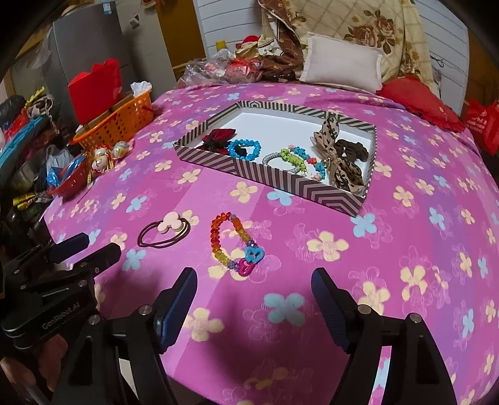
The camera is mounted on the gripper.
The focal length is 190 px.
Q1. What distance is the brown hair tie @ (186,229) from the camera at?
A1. about 0.239 metres

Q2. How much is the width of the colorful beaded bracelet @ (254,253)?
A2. about 0.045 metres

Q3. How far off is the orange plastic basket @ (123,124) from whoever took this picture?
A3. about 0.459 metres

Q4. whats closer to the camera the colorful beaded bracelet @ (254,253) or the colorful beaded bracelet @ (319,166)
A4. the colorful beaded bracelet @ (254,253)

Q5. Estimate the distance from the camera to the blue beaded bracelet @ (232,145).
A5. about 0.312 metres

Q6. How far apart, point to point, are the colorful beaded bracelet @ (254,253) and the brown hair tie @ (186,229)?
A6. about 0.099 metres

